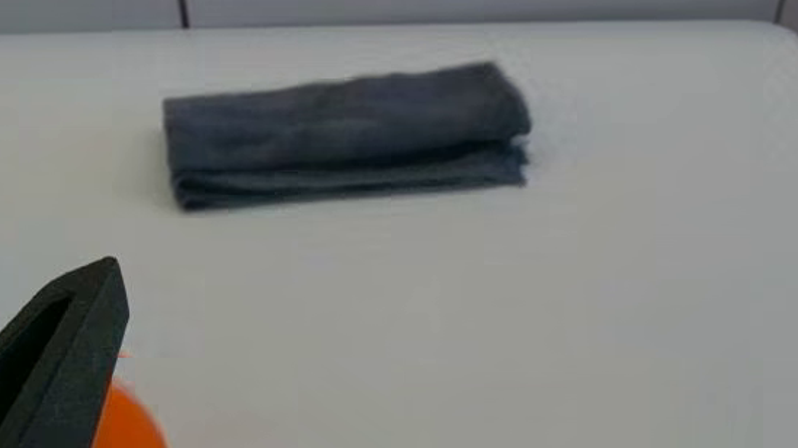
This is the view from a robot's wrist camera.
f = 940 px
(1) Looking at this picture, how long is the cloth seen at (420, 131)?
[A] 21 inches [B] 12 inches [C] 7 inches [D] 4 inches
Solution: [C] 7 inches
